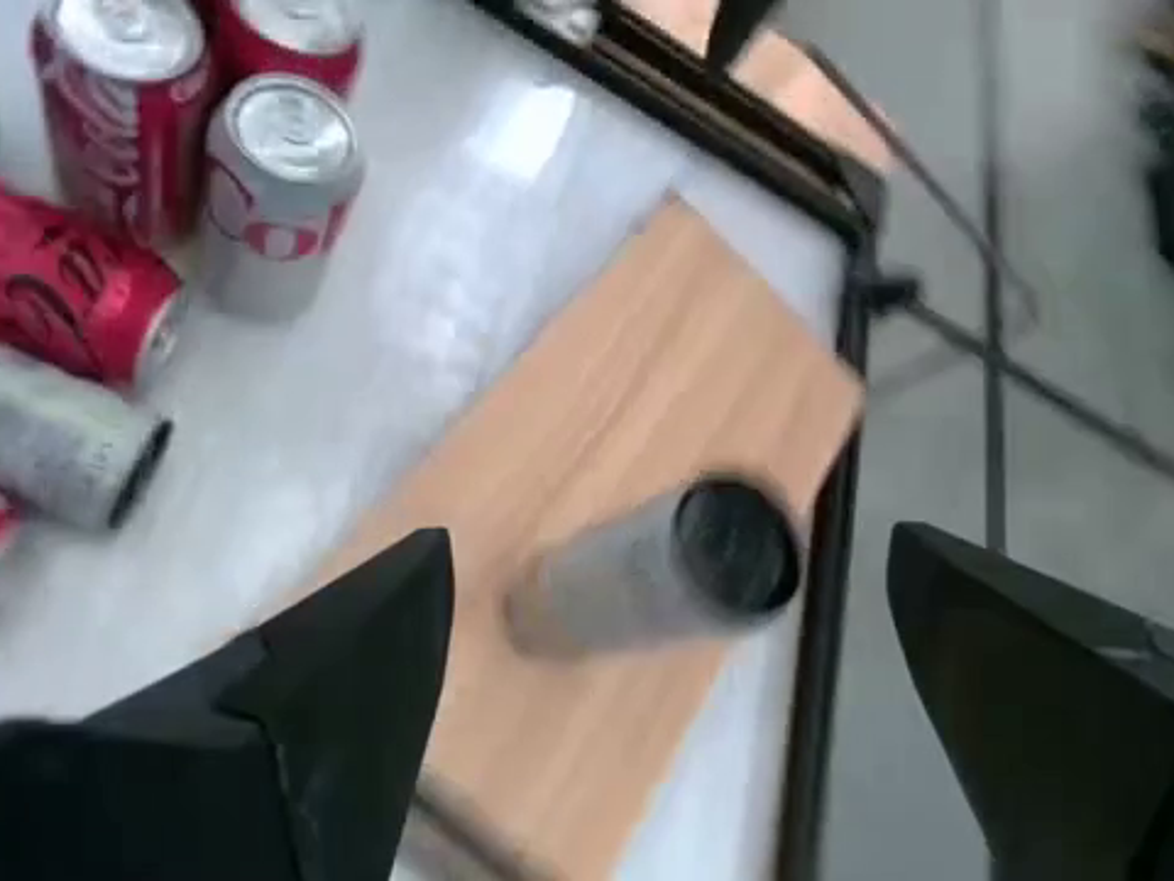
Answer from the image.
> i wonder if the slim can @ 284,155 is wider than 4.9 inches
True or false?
false
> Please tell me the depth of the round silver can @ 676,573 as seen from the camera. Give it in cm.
26.4 centimeters
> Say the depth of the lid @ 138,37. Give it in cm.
32.1 centimeters
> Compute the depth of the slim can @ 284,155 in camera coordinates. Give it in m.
0.337 meters
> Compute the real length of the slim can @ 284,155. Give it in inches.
4.8 inches
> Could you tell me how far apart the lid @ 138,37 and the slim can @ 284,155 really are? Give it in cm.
7.1 centimeters
